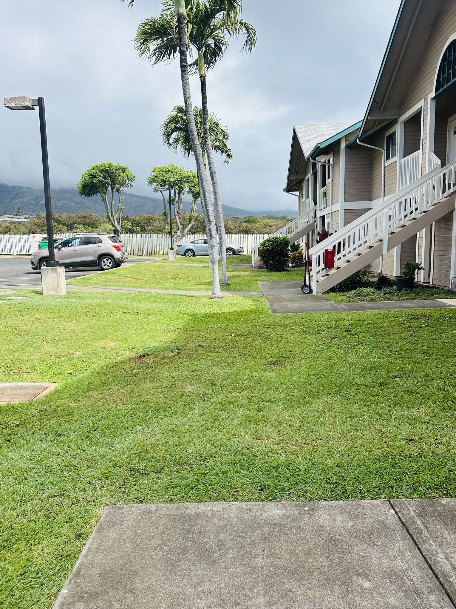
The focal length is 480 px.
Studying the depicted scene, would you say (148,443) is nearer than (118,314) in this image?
Yes

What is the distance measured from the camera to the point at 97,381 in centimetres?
554

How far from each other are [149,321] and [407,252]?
31.4 ft

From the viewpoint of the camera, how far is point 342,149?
62.0 ft

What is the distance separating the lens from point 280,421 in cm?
420

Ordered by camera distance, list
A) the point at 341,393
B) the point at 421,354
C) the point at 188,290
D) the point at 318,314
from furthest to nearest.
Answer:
1. the point at 188,290
2. the point at 318,314
3. the point at 421,354
4. the point at 341,393

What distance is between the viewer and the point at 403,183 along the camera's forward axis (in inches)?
580

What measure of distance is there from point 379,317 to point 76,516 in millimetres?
6240

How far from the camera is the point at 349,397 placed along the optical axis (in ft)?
15.5

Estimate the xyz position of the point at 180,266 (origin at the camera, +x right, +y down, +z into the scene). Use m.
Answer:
(-2.51, -1.99, 25.37)

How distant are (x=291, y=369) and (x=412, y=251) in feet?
35.4

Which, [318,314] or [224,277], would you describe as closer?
[318,314]

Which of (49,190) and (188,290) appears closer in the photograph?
(49,190)

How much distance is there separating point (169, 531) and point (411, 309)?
698cm

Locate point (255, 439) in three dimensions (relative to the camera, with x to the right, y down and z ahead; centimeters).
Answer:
(22, 110, 384)

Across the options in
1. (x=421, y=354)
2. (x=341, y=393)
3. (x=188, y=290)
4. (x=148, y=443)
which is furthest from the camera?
(x=188, y=290)

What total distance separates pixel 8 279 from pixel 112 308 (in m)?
11.3

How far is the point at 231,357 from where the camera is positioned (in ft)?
21.0

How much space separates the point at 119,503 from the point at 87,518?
22 cm

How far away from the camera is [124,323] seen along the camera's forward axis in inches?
340

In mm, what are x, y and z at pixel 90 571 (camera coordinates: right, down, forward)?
(-669, 1298, 2297)

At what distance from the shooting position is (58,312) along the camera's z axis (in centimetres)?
923

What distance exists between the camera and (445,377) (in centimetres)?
505
